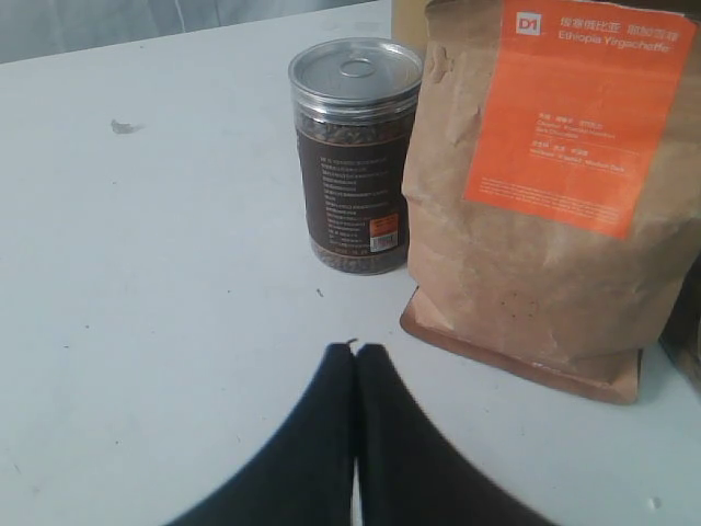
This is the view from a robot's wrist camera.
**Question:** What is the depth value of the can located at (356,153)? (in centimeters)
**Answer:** 27.1 centimeters

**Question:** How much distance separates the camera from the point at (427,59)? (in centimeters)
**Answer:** 22.7 centimeters

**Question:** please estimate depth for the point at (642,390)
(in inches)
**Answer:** 10.2 inches

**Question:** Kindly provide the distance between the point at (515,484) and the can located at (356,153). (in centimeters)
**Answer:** 16.5 centimeters

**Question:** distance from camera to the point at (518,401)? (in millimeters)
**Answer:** 257 millimeters

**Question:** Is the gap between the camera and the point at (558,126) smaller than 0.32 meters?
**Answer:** yes

